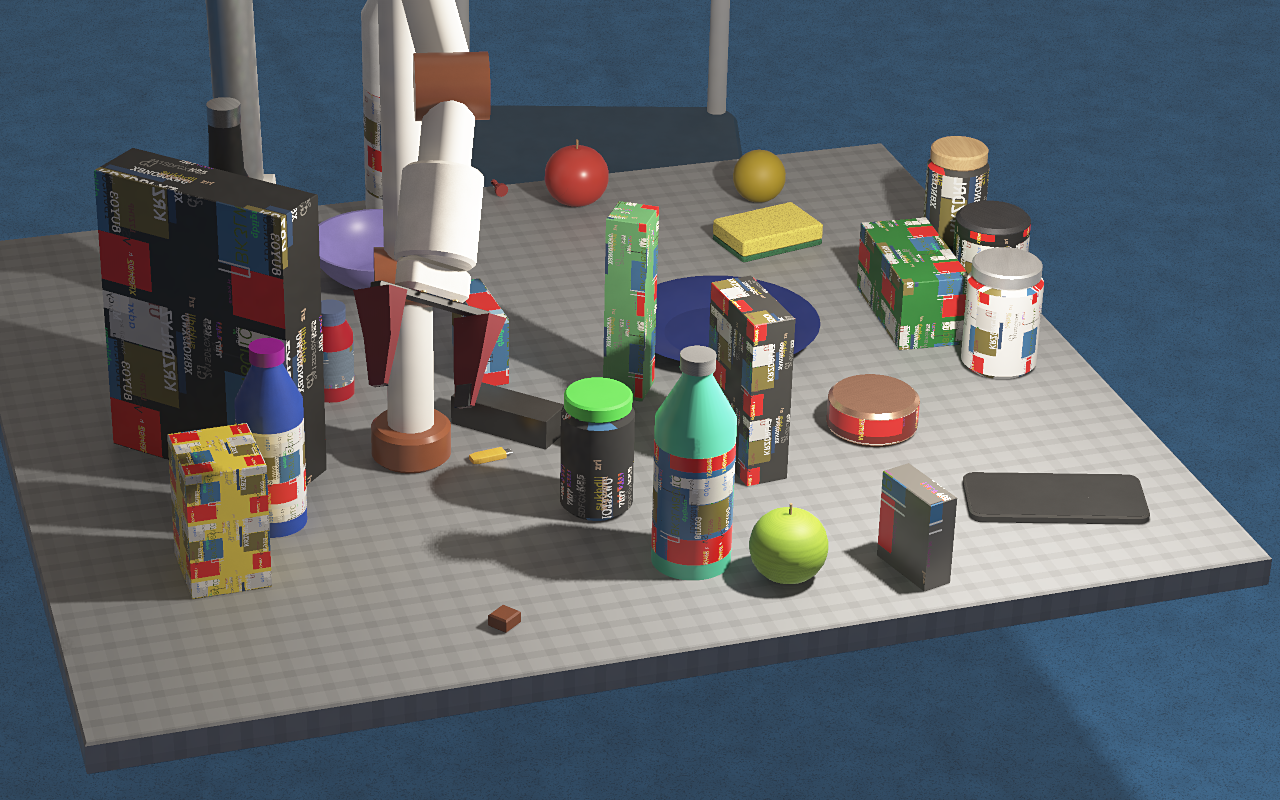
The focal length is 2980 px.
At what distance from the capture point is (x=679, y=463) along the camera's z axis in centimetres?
247.9

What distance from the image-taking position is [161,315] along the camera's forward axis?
2.618 m

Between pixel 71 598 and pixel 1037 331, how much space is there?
95.9cm

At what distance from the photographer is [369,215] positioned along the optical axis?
10.044 feet

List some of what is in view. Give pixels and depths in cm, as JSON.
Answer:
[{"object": "jar", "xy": [1002, 313], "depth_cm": 282.1}, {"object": "bottle", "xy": [694, 473], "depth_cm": 248.1}]

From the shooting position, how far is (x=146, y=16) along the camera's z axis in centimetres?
594.3

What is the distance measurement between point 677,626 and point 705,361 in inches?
8.71

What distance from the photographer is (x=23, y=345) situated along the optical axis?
113.30 inches

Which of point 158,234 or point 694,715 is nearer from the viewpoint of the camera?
point 158,234

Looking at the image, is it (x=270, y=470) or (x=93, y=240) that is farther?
(x=93, y=240)

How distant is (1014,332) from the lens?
2831mm

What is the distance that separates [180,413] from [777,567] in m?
0.564

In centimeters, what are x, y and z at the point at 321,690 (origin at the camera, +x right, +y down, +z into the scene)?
(-25.4, 23.2, 237.5)

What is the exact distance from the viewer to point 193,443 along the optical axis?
2.479 m

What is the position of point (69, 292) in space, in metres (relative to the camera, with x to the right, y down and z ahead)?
(-0.571, -0.108, 2.979)

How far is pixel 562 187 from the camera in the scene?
314.9 cm

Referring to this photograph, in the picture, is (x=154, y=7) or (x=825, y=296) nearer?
(x=825, y=296)

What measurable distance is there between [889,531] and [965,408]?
0.298 metres
